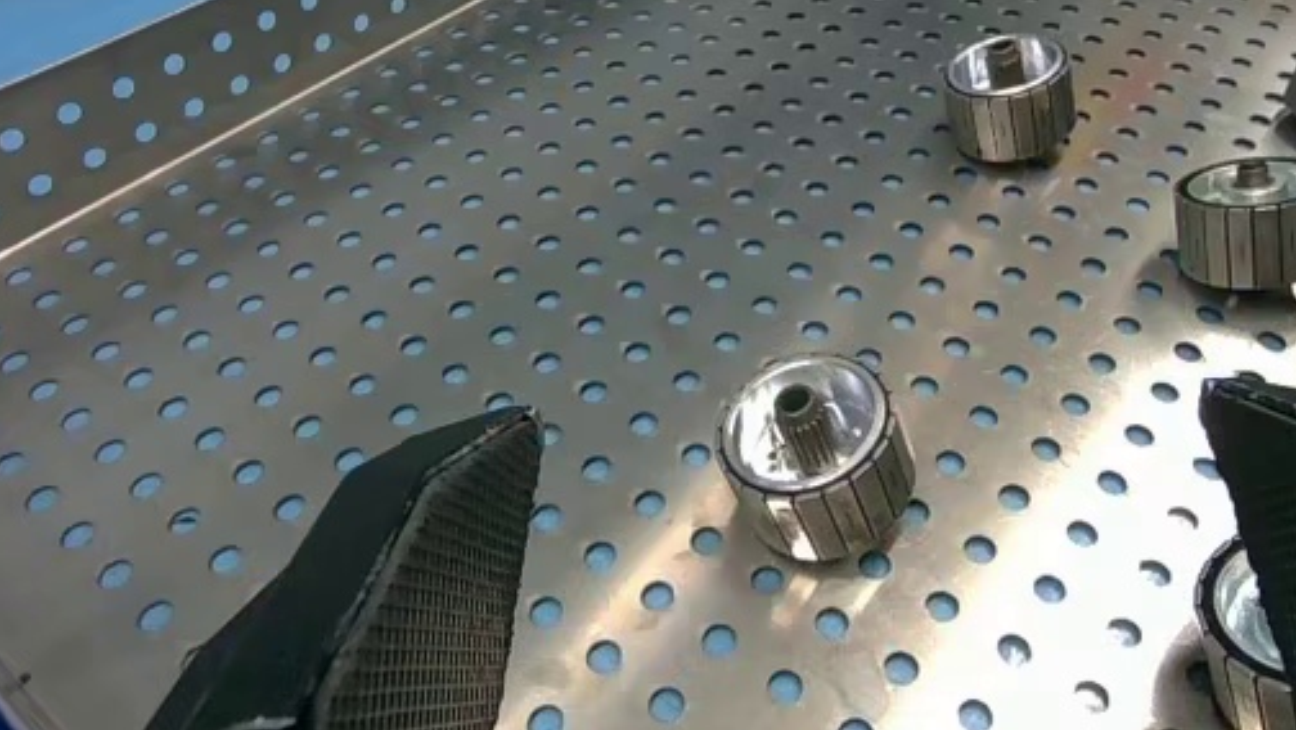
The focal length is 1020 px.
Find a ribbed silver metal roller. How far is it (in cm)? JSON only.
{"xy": [808, 440], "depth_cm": 20.7}
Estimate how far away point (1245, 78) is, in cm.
34.1
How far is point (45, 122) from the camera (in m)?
0.296
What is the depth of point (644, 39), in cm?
36.4
